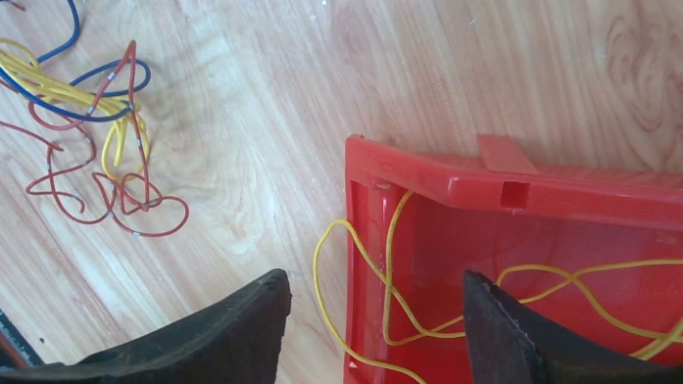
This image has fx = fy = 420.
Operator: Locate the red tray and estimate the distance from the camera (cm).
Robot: (585, 190), 10.3 centimetres
